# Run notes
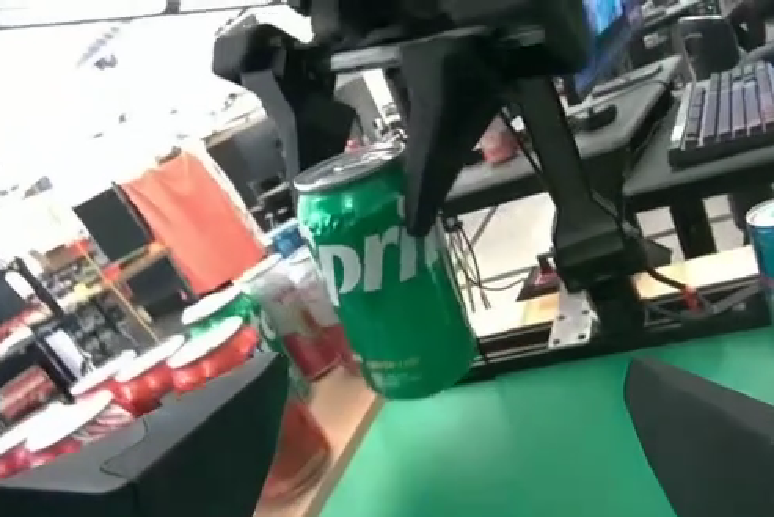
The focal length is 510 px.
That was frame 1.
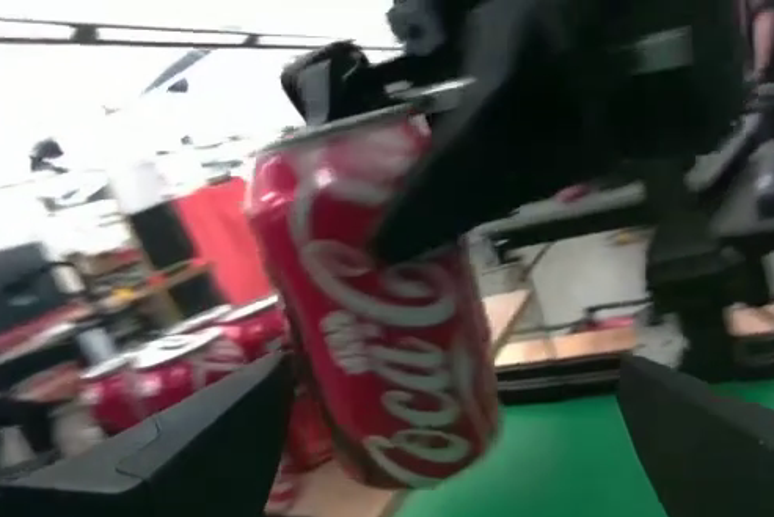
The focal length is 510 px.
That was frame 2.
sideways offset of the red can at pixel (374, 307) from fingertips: Left by 2.1cm.
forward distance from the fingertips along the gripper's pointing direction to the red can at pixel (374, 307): 4.0cm.
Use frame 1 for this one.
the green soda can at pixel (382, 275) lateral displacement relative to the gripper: Left by 2.4cm.
